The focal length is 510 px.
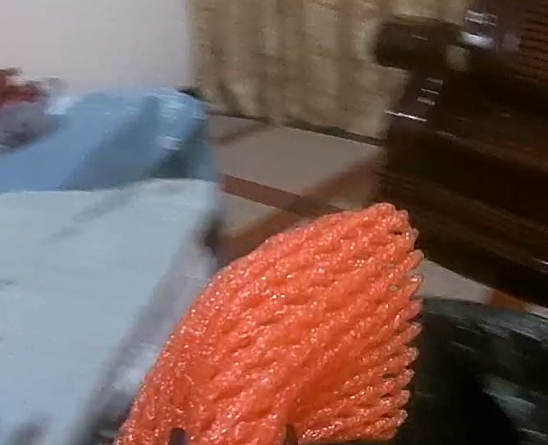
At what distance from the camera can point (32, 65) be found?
1.935 m

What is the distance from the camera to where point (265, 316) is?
0.361 ft

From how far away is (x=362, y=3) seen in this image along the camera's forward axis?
79.28 inches

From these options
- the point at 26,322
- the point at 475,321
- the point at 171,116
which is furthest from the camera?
the point at 171,116

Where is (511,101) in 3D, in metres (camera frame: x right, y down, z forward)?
(0.775, -0.424, 1.500)

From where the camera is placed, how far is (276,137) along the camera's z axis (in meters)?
2.313

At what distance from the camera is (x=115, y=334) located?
0.325 meters

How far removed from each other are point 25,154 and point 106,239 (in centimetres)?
45.3

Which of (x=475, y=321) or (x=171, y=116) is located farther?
(x=171, y=116)

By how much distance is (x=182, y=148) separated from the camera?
1102 mm

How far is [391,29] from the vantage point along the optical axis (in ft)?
3.875

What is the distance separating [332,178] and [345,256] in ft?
5.711

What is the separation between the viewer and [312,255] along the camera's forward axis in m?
0.119

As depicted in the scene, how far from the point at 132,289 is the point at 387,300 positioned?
0.959 ft

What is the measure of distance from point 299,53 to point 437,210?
1.320 meters

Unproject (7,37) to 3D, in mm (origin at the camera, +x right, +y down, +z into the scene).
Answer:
(-1069, -823, 1801)

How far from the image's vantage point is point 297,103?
240.0 centimetres

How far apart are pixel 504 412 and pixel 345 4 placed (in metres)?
2.079

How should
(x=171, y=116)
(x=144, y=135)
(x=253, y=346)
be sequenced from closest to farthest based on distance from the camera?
(x=253, y=346), (x=144, y=135), (x=171, y=116)

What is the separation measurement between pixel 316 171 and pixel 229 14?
108.2 centimetres

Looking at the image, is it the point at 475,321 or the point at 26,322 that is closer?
the point at 475,321

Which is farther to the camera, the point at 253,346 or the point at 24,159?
the point at 24,159

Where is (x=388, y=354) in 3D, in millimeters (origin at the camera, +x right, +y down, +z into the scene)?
(29, 32, 120)
